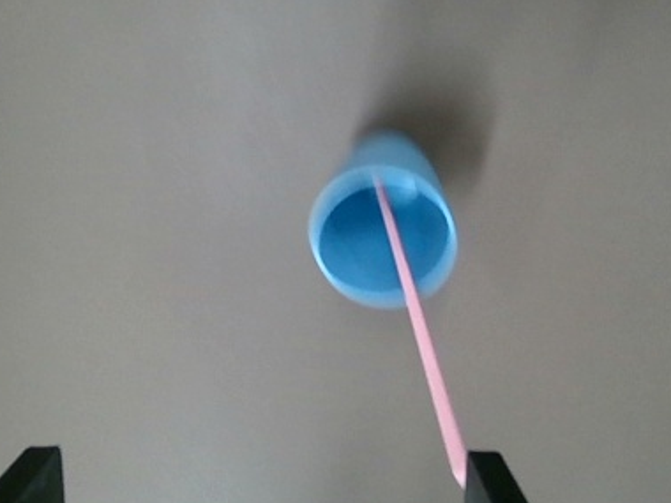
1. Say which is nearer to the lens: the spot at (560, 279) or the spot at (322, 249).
the spot at (322, 249)
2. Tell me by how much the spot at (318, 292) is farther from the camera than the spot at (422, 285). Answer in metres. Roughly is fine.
approx. 0.12 metres
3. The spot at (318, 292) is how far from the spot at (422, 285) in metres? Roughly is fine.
approx. 0.14 metres
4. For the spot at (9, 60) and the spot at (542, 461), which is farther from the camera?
the spot at (542, 461)
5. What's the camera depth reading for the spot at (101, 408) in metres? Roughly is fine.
approx. 0.60 metres
